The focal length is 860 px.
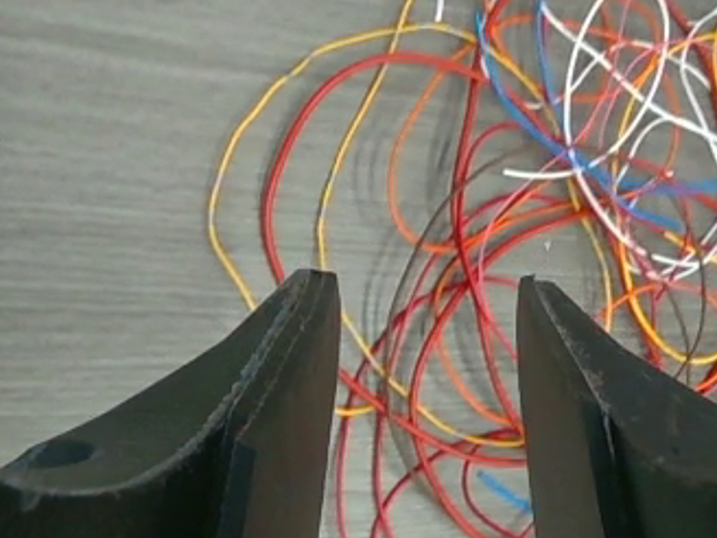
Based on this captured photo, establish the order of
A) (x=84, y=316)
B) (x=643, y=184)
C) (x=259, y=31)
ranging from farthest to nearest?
(x=643, y=184) > (x=259, y=31) > (x=84, y=316)

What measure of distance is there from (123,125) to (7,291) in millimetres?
65

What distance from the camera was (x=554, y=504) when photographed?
10.4 cm

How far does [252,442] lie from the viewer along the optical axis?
84 millimetres

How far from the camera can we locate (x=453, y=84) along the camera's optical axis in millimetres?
342

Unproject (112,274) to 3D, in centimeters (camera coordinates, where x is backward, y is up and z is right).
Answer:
(-29.7, -0.1, -8.1)

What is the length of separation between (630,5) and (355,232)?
0.555 ft

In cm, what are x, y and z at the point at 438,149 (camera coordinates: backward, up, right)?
(-33.9, 4.8, 3.2)

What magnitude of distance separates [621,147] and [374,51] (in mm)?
120

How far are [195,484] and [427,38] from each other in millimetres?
294

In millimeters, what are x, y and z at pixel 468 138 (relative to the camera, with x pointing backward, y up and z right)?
(-332, 51, 44)

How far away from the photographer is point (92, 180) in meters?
0.295

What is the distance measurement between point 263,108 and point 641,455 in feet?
0.860

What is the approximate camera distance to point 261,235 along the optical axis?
1.033 ft

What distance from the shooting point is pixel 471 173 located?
344 mm

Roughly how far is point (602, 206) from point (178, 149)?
0.580 feet

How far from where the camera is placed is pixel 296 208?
319 millimetres

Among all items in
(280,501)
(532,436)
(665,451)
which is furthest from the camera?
(532,436)

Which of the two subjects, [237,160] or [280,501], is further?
[237,160]

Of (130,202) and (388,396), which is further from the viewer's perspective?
(388,396)

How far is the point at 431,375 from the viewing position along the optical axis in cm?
33.7

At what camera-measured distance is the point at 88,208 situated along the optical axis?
0.295 meters

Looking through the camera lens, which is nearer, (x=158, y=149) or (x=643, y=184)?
(x=158, y=149)
